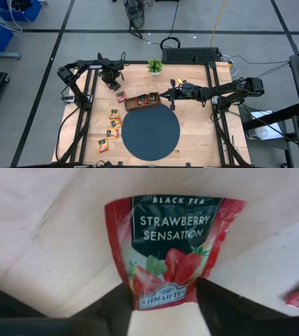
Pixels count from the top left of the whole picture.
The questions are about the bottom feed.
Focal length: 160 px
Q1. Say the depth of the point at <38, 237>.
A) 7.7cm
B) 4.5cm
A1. A

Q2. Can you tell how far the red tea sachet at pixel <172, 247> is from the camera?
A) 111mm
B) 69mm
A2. B

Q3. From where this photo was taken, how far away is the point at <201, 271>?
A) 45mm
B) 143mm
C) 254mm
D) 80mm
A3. D

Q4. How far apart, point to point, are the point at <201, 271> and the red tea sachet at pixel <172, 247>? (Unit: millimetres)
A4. 23mm.

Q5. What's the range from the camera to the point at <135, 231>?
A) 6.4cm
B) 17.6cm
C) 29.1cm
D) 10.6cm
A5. A

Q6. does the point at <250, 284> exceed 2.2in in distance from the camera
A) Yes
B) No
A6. A

